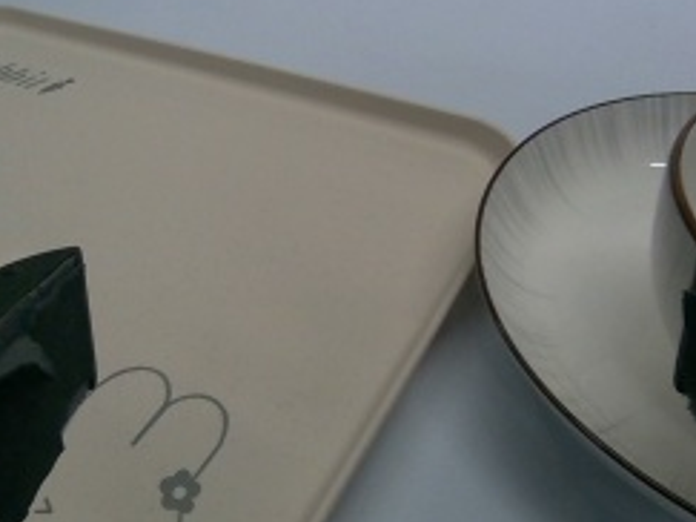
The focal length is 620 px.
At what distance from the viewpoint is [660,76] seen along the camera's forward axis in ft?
1.021

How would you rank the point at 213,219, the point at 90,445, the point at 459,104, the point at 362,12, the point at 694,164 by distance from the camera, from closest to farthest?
the point at 694,164, the point at 90,445, the point at 213,219, the point at 459,104, the point at 362,12

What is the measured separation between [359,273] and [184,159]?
0.107 metres

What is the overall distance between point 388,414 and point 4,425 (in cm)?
12.3

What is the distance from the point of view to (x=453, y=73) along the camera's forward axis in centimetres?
32.4

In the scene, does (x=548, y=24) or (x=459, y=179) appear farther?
(x=548, y=24)

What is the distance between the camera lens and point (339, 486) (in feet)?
0.538

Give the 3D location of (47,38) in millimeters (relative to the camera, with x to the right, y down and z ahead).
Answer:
(-187, -138, 374)

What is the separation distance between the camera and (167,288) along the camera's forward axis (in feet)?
0.735

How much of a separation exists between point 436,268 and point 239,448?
9.3 cm

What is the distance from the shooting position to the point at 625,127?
24.0cm

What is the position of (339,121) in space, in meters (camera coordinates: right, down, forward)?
(-0.004, -0.066, 0.291)

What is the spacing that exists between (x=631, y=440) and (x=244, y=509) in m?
0.102

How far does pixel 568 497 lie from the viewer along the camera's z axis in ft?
0.548

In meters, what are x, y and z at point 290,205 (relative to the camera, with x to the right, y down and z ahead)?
(-0.023, -0.023, 0.252)

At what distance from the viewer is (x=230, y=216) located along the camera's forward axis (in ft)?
0.819

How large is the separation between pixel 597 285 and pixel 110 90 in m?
0.259

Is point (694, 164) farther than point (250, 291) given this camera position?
No

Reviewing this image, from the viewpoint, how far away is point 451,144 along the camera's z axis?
0.273 m

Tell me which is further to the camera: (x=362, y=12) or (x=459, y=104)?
(x=362, y=12)

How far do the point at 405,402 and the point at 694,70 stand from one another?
243 millimetres

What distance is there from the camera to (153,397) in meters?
0.192

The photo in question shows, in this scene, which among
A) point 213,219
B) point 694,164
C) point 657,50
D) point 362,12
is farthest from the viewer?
point 362,12
